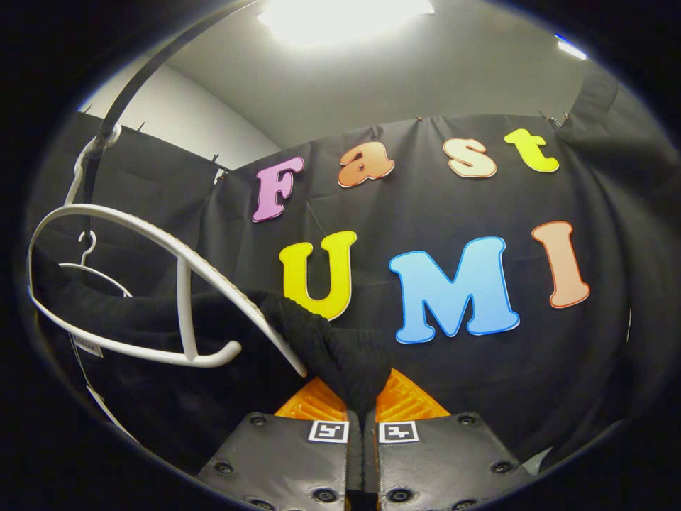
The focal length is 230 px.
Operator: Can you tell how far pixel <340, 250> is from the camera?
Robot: 712 mm
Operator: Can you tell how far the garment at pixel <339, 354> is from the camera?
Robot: 110 mm
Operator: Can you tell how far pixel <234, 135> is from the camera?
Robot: 1924 mm
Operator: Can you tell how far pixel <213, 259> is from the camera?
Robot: 912 mm
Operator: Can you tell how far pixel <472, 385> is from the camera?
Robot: 426 mm
